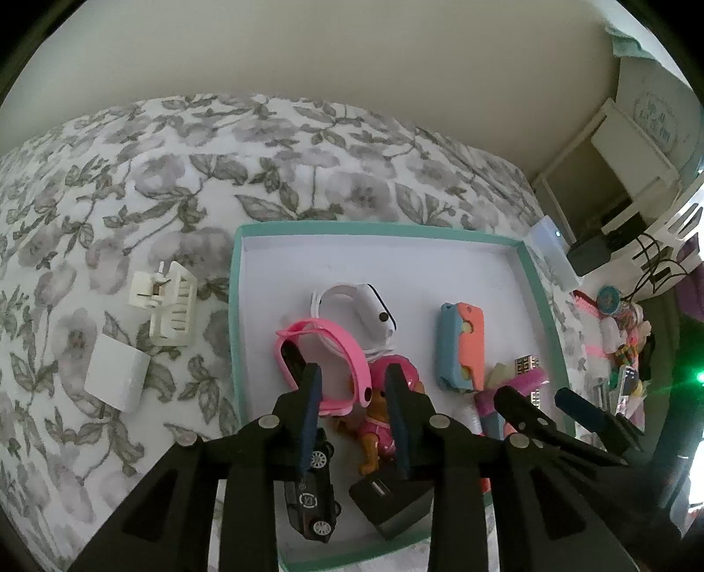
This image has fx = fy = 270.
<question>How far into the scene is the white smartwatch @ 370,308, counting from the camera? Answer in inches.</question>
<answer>6.8 inches</answer>
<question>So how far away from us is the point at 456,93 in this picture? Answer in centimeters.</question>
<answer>32.4 centimeters</answer>
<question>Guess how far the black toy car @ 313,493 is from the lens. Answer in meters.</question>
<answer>0.121 meters</answer>
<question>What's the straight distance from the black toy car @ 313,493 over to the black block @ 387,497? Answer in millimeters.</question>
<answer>41 millimeters</answer>
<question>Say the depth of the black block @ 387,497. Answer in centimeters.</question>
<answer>11.6 centimeters</answer>
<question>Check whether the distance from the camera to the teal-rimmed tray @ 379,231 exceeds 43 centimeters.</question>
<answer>no</answer>
